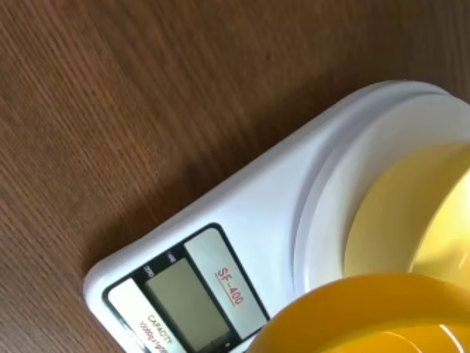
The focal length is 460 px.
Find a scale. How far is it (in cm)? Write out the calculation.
Position in the image: (185, 293)
Endpoints: (121, 347), (445, 92)
Apparent size = √((445 − 121)² + (347 − 92)²) = 412 px
Actual size ≈ 19.2 cm
Depth = focal length × actual size ÷ apparent size = 460 × 19.2 ÷ 412 = 21.4 cm
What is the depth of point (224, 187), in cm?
19.5
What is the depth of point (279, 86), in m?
0.212
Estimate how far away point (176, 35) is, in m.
0.180
